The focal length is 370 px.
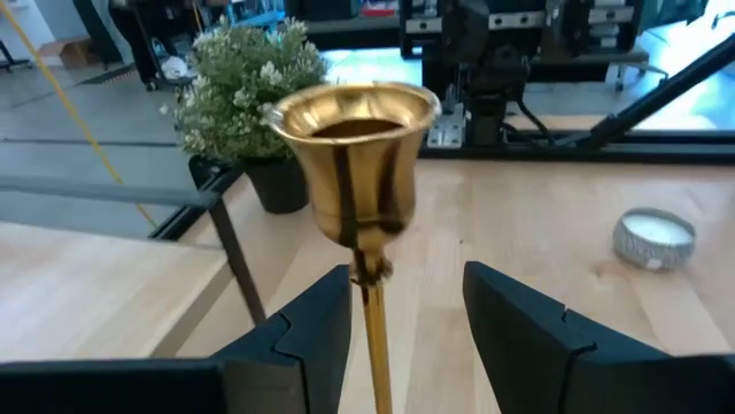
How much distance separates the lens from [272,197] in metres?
0.461

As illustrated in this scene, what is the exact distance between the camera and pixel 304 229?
45.1cm

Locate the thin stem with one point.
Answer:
(373, 338)

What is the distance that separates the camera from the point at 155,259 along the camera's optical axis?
0.186 metres

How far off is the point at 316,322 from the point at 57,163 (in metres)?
3.620

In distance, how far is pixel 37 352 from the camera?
0.143 m

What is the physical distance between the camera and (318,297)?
0.082 m

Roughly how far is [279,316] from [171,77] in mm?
5013

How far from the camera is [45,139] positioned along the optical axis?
3156 mm

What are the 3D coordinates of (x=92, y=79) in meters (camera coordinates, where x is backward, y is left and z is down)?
(-4.743, 3.586, -1.688)

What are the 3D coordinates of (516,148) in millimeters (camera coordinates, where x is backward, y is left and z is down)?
(-540, -212, -90)

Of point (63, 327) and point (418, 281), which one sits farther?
point (418, 281)

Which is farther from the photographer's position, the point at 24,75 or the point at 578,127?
the point at 24,75

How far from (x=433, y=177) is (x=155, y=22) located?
4.795 metres

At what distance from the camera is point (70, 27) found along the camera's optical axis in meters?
4.878

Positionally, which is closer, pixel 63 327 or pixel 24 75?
pixel 63 327

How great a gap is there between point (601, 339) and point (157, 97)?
484.2cm

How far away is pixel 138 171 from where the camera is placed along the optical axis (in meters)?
2.603
